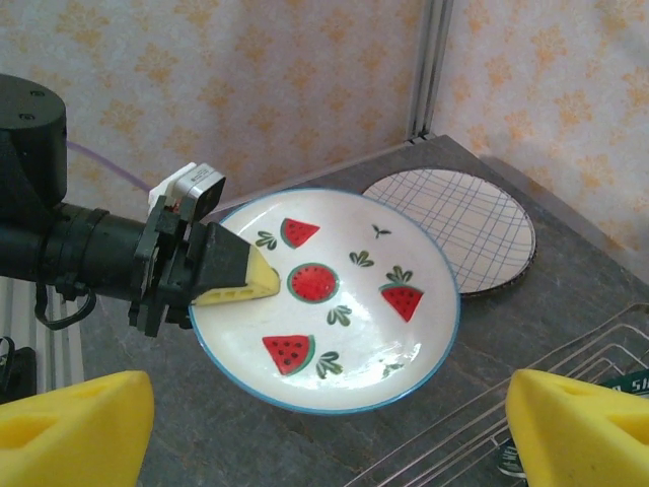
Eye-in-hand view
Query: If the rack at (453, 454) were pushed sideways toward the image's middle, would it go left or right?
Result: Left.
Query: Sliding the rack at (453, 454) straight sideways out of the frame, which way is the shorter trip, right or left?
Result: Right.
